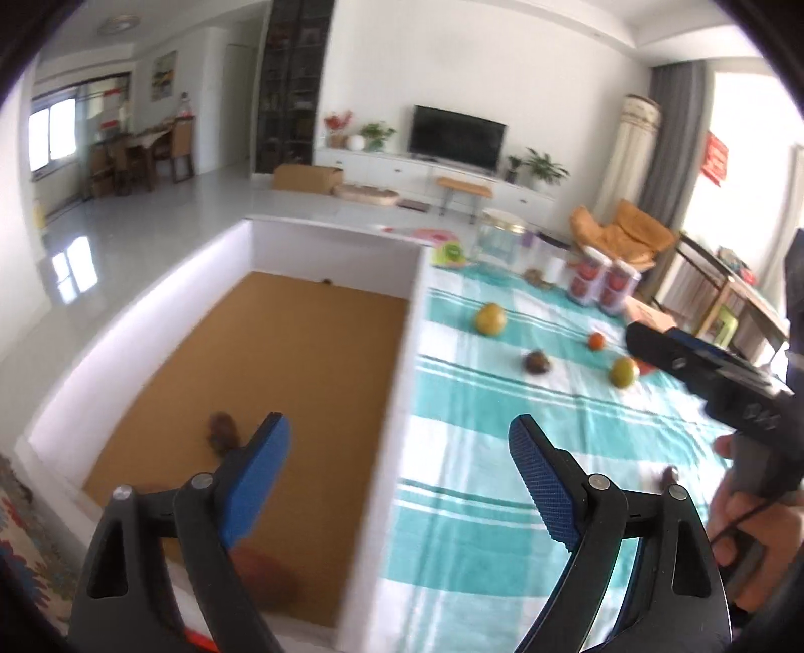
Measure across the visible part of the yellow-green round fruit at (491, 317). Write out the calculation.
Physical size ≈ 4.8 cm
Edge pixels: (483, 334), (498, 305)
Apparent size = √((498 - 483)² + (334 - 305)²) = 33 px
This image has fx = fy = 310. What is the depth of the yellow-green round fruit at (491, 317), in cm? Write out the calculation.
Distance = focal length × physical size / apparent size = 310 × 4.8 / 33 = 45.1 cm
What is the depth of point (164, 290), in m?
0.287
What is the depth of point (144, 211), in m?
2.179
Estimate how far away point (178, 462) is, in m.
0.222
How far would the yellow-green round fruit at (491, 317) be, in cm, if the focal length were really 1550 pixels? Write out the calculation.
Distance = focal length × physical size / apparent size = 1550 × 4.8 / 33 = 225.5 cm
